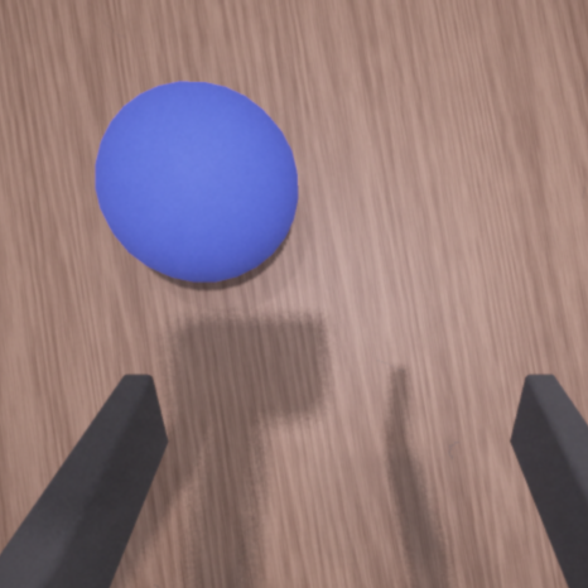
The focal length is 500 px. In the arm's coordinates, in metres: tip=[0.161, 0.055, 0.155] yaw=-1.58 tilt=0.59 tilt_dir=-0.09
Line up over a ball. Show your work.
Ball: at (196, 181)
Spot straight below the gripper: (324, 365)
Gap right in the picture: about -0.032 m
Gap up in the picture: about 0.048 m
Picture right, in the arm's axes = (cos(yaw), sin(yaw)) = (cos(-1.58), sin(-1.58)) = (-0.009, -1.000)
Picture up, in the arm's axes = (-sin(yaw), cos(yaw)) = (1.000, -0.009)
Move = gap right * picture right + gap up * picture up = -0.032 * (-0.009, -1.000) + 0.048 * (1.000, -0.009) = (0.048, 0.032) m
Target = tip + move = (0.161, 0.055) + (0.048, 0.032) = (0.209, 0.087) m
Distance to move = sqrt(0.048^2 + 0.032^2) = 0.058 m
Already lined up (within 0.02 m)? 0.058 >= 0.02, so no
